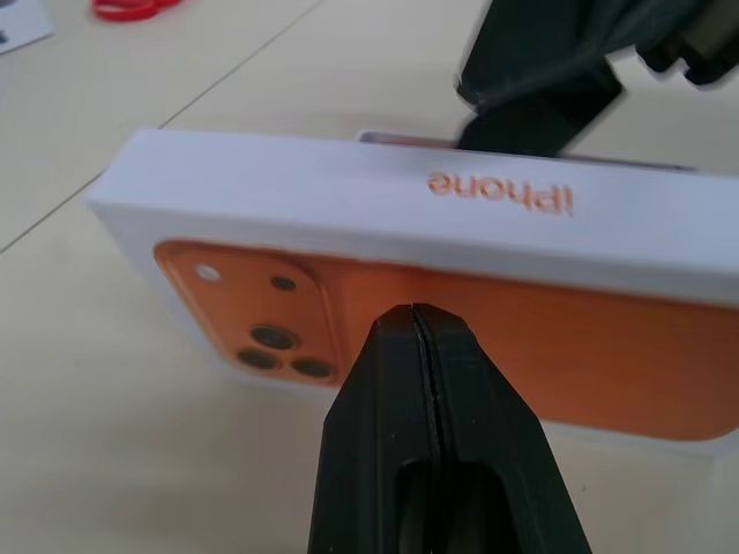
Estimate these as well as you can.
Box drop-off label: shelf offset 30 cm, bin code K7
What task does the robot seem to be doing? Handling a phone box
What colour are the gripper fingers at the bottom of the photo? Black
From this vantage point, how far off is pixel [445, 307], in m? About 0.102 meters.
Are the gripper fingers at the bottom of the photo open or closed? Closed
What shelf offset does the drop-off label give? 30 cm
What is the depth value of the spot at [508, 219], in m? Somewhere near 0.090 meters.
I need to know which of pixel [136, 252] and pixel [621, 305] is farther from the camera. Pixel [136, 252] lies farther out.
